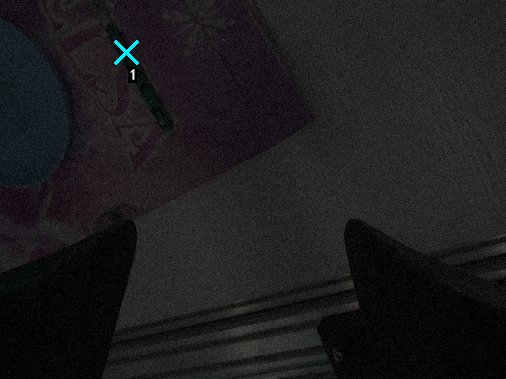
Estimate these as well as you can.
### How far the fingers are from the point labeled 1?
11.1 in

